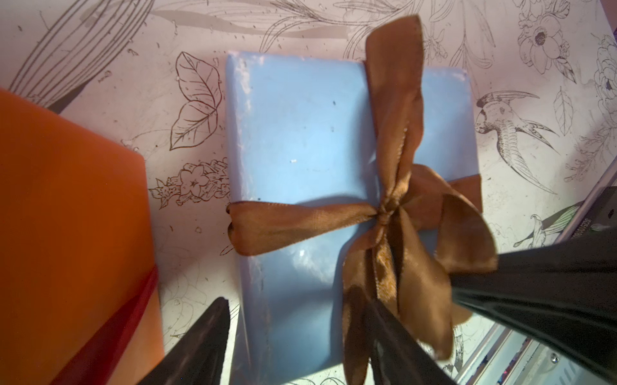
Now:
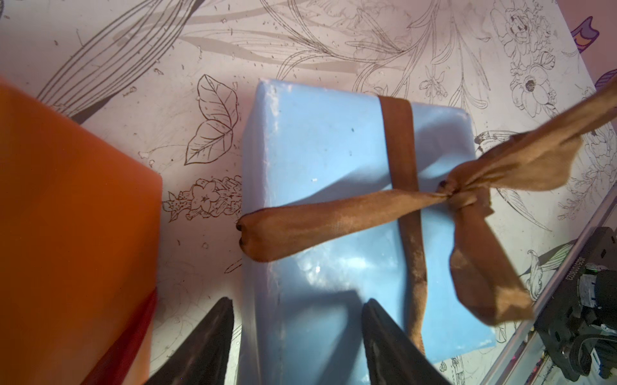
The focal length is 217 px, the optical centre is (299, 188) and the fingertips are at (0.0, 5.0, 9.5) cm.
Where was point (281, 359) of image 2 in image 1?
[268, 341]
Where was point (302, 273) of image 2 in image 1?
[286, 257]
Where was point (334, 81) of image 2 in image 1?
[323, 49]
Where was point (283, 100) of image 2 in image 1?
[254, 74]
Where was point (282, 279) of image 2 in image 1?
[264, 265]
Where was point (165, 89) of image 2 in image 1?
[141, 71]
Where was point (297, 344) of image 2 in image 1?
[282, 326]
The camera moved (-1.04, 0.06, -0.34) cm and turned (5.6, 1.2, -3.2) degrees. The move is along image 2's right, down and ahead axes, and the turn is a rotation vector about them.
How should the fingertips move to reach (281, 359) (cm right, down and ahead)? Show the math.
Same point in image 1: (268, 341)
Lens distortion: small
Corrected for the turn = (268, 341) rotated by (-5.6, -1.2, 3.2) degrees = (251, 374)
Parallax in x = 251 − 281 = -30 px
Pixels from centre = 251 − 299 = -48 px
Depth = (focal length × move right − pixels from centre × move ahead) / parallax = (217 × (-1.04) − (-48) × (-0.34)) / (-30) = (-225.68 − 16.32) / (-30) = -242 / (-30) = 8.1 cm
Right of the camera ≈ -0.6 cm
Down from the camera ≈ 6.0 cm
Offset = (right, down, depth) − fingertips = (-0.6, 6.0, 8.1) − (0.0, 5.0, 9.5) = (-0.6, 1.0, -1.4) cm
Between the fingers? yes
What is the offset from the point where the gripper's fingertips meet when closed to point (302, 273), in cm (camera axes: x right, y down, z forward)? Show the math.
Same point in image 1: (286, 257)
Lens distortion: small
Corrected for the turn = (286, 257) rotated by (-5.6, -1.2, 3.2) degrees = (276, 280)
Parallax in x = 276 − 302 = -26 px
Pixels from centre = 276 − 299 = -23 px
Depth = (focal length × move right − pixels from centre × move ahead) / parallax = (217 × (-1.04) − (-23) × (-0.34)) / (-26) = (-225.68 − 7.82) / (-26) = -233.5 / (-26) = 9.0 cm
Right of the camera ≈ 0.2 cm
Down from the camera ≈ 3.3 cm
Offset = (right, down, depth) − fingertips = (0.2, 3.3, 9.0) − (0.0, 5.0, 9.5) = (0.2, -1.7, -0.5) cm
Between the fingers? no
